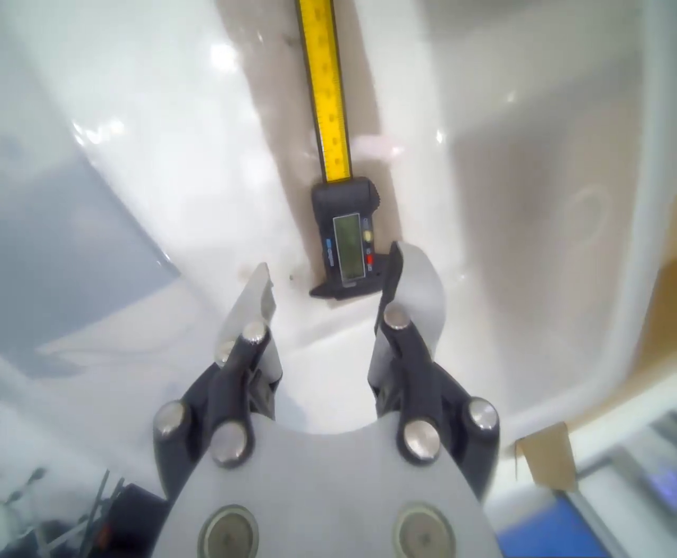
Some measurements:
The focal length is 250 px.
[INFO] pixel (188, 18) distance from viewpoint: 10.2 cm.
[INFO] camera range to pixel (107, 397): 20.1 cm.
[INFO] Euclidean distance the caliper at pixel (330, 148) to pixel (188, 18): 8.3 cm.
[INFO] front-most of the caliper at pixel (330, 148), pixel (592, 437): The caliper at pixel (330, 148).
[INFO] straight-line distance pixel (592, 437) to pixel (156, 204): 66.7 cm.
[INFO] closer one (pixel (536, 451), pixel (182, 146)): Pixel (182, 146).
[INFO] pixel (430, 161) distance from viewpoint: 14.3 cm.
